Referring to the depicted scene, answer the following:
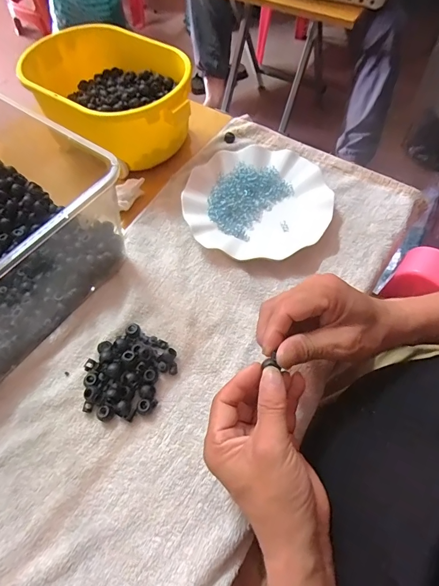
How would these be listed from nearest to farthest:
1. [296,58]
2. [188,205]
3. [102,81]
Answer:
[188,205] < [102,81] < [296,58]

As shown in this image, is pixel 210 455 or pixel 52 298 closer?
pixel 210 455

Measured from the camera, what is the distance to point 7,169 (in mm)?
459

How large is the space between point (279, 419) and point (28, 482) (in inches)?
9.25

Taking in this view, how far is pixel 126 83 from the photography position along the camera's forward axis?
1.713ft

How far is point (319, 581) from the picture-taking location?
0.771 feet

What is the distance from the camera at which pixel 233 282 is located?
414 millimetres

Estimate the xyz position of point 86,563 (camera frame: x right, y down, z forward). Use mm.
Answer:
(-107, 218, 290)

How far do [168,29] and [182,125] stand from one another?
173.7 cm

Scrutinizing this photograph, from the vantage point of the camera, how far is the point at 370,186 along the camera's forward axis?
47.5 centimetres

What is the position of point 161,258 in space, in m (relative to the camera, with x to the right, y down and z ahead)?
(-0.071, -0.042, 0.437)

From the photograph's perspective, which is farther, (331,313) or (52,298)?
(52,298)

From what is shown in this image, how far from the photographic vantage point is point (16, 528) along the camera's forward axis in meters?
0.304

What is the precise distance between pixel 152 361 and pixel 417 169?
1245mm

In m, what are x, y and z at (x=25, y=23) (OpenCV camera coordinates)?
(-0.886, -1.229, 1.644)

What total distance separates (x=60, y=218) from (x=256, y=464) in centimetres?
24.0

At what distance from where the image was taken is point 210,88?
123.7cm

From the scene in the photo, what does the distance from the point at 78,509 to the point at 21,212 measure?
34.0 centimetres

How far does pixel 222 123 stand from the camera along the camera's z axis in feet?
1.867

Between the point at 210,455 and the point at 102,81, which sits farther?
the point at 102,81

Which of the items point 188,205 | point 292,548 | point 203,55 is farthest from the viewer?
point 203,55

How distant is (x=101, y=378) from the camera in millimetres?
359

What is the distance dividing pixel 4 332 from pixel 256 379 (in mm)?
261
